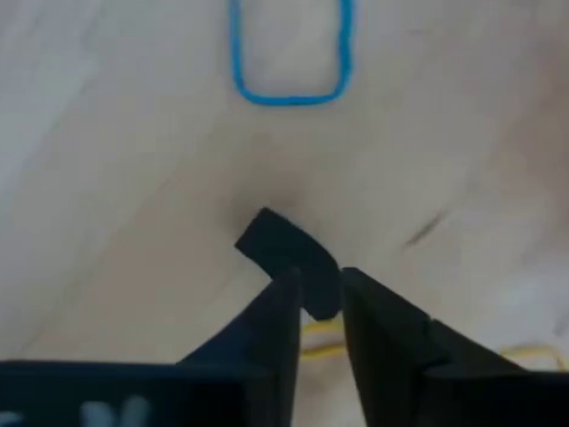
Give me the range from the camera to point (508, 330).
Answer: 0.186 m.
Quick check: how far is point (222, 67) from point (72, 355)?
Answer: 0.137 m.
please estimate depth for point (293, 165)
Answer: 0.160 m.
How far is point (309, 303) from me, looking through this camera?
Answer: 0.153 m.
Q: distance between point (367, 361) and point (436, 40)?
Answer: 0.134 m.
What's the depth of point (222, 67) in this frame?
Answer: 0.150 m.
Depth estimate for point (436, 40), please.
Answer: 0.158 m.
